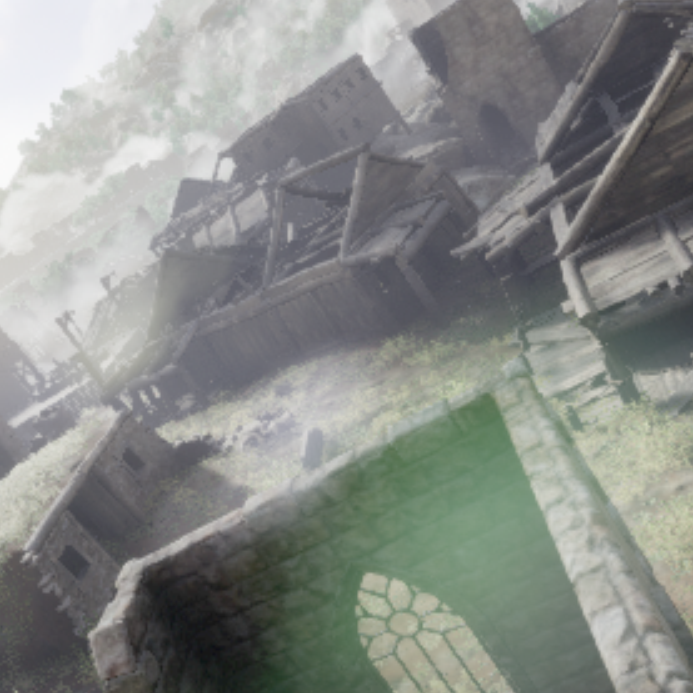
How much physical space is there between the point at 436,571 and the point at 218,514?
13.8 metres

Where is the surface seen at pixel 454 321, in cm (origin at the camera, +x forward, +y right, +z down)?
(3077, 368, -84)

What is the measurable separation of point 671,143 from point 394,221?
13.4m

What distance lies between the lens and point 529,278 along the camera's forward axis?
31.6m

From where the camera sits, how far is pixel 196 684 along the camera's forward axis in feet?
33.8

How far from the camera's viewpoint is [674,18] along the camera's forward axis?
2516 cm

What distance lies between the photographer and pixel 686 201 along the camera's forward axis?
20.6 m

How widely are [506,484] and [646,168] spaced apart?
13013mm

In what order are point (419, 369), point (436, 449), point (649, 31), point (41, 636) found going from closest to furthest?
point (436, 449), point (41, 636), point (419, 369), point (649, 31)

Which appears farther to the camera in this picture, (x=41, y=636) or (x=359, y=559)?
(x=41, y=636)

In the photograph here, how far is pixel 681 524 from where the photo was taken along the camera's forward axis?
15.2 meters

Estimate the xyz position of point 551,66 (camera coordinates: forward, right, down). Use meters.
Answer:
(52.20, 11.76, -16.75)

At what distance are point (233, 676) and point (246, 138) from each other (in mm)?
55636

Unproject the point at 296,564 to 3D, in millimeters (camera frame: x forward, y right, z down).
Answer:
(10503, -709, 2886)

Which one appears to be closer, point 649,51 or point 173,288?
point 649,51

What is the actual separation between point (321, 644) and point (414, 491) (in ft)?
8.82

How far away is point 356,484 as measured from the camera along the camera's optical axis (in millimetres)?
10093

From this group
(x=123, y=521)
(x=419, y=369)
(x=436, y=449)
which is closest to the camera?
(x=436, y=449)

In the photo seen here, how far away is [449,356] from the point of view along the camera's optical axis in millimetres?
28612

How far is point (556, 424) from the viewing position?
30.5 feet

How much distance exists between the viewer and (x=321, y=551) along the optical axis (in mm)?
10431

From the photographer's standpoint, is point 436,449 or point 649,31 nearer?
point 436,449

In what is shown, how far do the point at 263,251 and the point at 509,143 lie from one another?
19438mm
